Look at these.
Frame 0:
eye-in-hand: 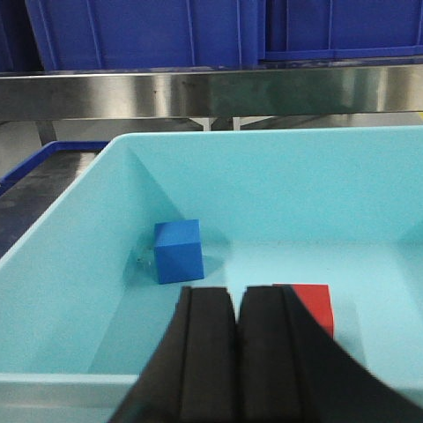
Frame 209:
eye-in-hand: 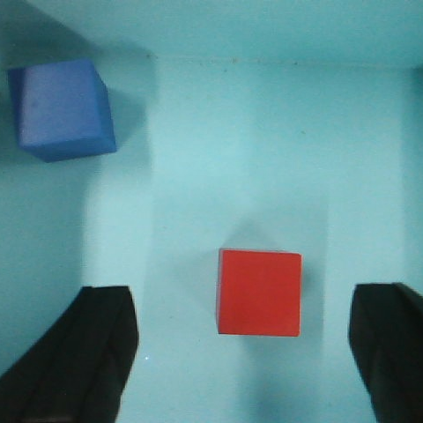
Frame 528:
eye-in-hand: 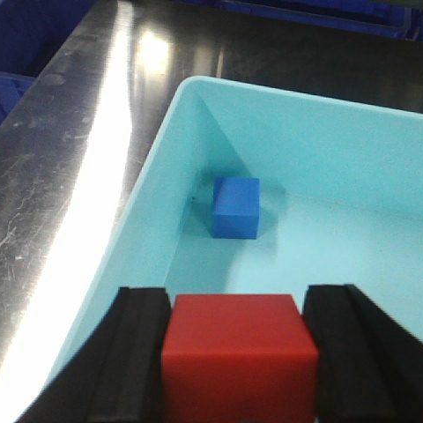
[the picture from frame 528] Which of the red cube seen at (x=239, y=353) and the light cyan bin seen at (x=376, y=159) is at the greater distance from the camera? The light cyan bin
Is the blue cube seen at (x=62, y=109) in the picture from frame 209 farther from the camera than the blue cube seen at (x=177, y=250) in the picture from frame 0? Nope
